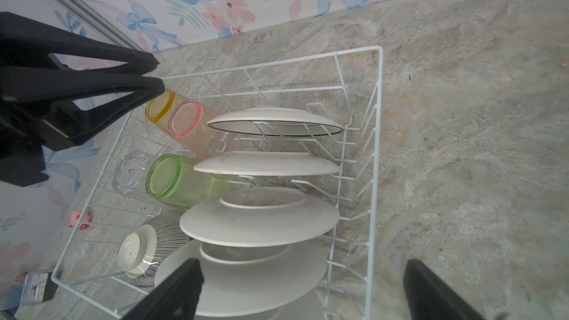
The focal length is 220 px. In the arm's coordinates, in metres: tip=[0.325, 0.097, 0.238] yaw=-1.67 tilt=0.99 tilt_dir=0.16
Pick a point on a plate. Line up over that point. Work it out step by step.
Plate: pixel (265, 216)
Going straight down, the gripper lands at: (366, 267)
Gap right in the image ~ -0.071 m
Gap up in the image ~ 0.041 m
Image right, in the arm's axes = (cos(yaw), sin(yaw)) = (cos(-1.67), sin(-1.67)) = (-0.099, -0.995)
Image up, in the arm's axes = (-sin(yaw), cos(yaw)) = (0.995, -0.099)
Move = gap right * image right + gap up * image up = -0.071 * (-0.099, -0.995) + 0.041 * (0.995, -0.099) = (0.048, 0.067) m
New position = tip + move = (0.325, 0.097) + (0.048, 0.067) = (0.373, 0.164) m
Length of the move = sqrt(0.048**2 + 0.067**2) = 0.082 m
Lined up to begin with (within 0.02 m)? 0.082 >= 0.02, so no
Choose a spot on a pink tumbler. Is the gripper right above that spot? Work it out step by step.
Pink tumbler: pixel (207, 141)
Going straight down, the gripper lands at: (366, 267)
Gap right in the image ~ -0.215 m
Gap up in the image ~ 0.169 m
Image right, in the arm's axes = (cos(yaw), sin(yaw)) = (cos(-1.67), sin(-1.67)) = (-0.099, -0.995)
Image up, in the arm's axes = (-sin(yaw), cos(yaw)) = (0.995, -0.099)
Move = gap right * image right + gap up * image up = -0.215 * (-0.099, -0.995) + 0.169 * (0.995, -0.099) = (0.189, 0.197) m
New position = tip + move = (0.325, 0.097) + (0.189, 0.197) = (0.514, 0.294) m
Length of the move = sqrt(0.189**2 + 0.197**2) = 0.273 m
Lined up (within 0.02 m)? 0.273 >= 0.02, so no
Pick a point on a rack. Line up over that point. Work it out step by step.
Rack: pixel (265, 84)
Going straight down, the gripper lands at: (366, 267)
Gap right in the image ~ -0.167 m
Gap up in the image ~ 0.323 m
Image right, in the arm's axes = (cos(yaw), sin(yaw)) = (cos(-1.67), sin(-1.67)) = (-0.099, -0.995)
Image up, in the arm's axes = (-sin(yaw), cos(yaw)) = (0.995, -0.099)
Move = gap right * image right + gap up * image up = -0.167 * (-0.099, -0.995) + 0.323 * (0.995, -0.099) = (0.338, 0.134) m
New position = tip + move = (0.325, 0.097) + (0.338, 0.134) = (0.663, 0.231) m
Length of the move = sqrt(0.338**2 + 0.134**2) = 0.364 m
Lined up to begin with (within 0.02 m)? 0.364 >= 0.02, so no
